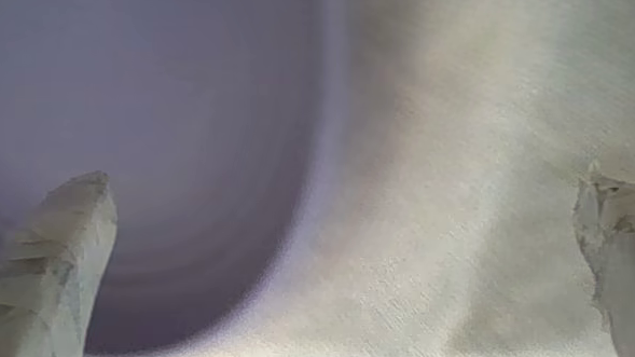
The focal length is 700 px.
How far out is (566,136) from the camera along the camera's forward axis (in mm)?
147

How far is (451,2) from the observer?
14.3 cm

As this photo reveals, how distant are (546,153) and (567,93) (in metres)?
0.014

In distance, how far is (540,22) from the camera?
139 mm

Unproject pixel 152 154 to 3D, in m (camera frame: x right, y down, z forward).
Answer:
(-0.043, -0.006, 0.178)

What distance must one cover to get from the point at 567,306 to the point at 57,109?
13.9 cm

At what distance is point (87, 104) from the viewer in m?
0.181

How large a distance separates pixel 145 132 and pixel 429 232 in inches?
2.98

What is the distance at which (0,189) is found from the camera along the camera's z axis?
0.200 metres

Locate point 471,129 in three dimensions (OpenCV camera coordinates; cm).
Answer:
(3.3, -1.0, 15.5)

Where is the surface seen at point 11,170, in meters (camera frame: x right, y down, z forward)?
(-0.089, -0.002, 0.197)

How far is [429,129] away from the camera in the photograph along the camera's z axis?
0.158 m

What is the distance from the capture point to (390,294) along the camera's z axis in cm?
17.8

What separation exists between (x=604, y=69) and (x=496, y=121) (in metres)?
0.024

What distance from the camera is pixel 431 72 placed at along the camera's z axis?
0.498 feet

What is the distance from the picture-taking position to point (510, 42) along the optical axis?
143 millimetres

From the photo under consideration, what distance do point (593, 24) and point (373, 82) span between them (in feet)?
0.150
